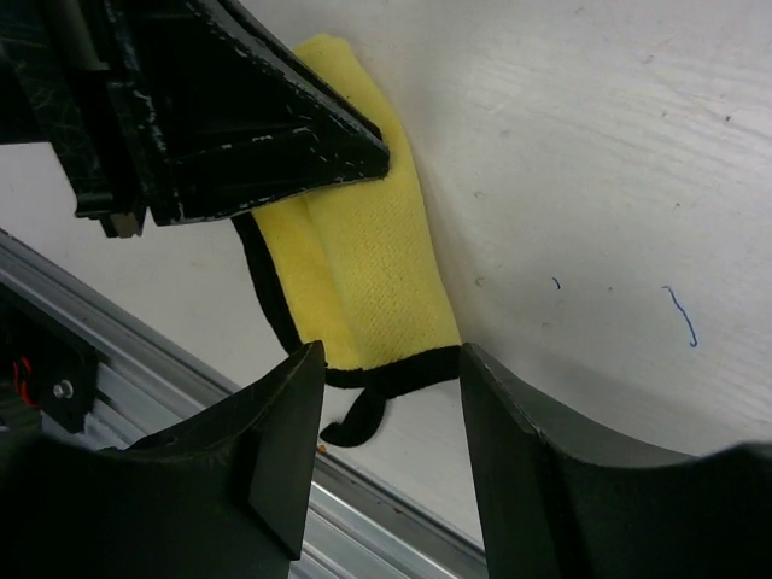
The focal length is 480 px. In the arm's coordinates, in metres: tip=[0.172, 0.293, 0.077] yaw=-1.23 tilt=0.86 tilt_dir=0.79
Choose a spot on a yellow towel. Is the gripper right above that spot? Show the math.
Yellow towel: pixel (350, 246)
Going straight down, the gripper lands at: (432, 334)
Offset right in the picture ≈ -0.032 m
Offset up in the picture ≈ 0.033 m
Picture right, in the arm's axes = (cos(yaw), sin(yaw)) = (cos(-1.23), sin(-1.23)) = (0.334, -0.942)
Picture up, in the arm's axes = (-sin(yaw), cos(yaw)) = (0.942, 0.334)
Move = offset right × picture right + offset up × picture up = -0.032 × (0.334, -0.942) + 0.033 × (0.942, 0.334) = (0.020, 0.041) m
Goal = tip + move = (0.172, 0.293) + (0.020, 0.041) = (0.192, 0.334) m
Distance to move = √(0.020² + 0.041²) = 0.046 m
Lined up (within 0.02 m)? 0.046 ≥ 0.02, so no
